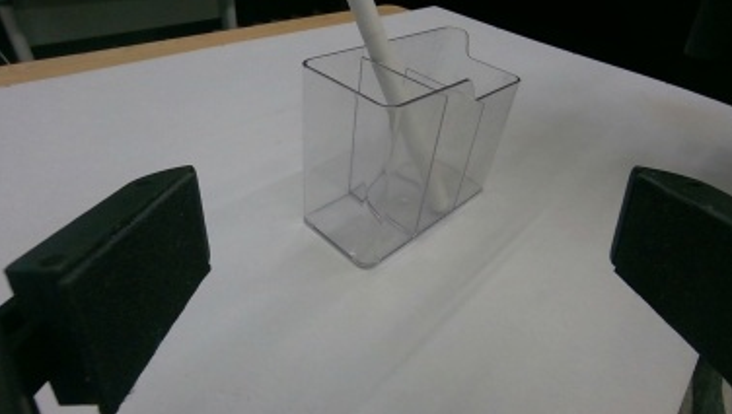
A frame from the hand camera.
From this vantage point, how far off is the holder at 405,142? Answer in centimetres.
Around 20.0 centimetres.

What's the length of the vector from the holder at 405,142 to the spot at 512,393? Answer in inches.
About 4.9 inches.

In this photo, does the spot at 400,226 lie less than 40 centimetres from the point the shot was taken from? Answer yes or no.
yes

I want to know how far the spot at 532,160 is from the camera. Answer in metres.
The camera is 0.357 metres from the spot at 532,160.

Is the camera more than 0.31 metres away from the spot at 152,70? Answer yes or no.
yes

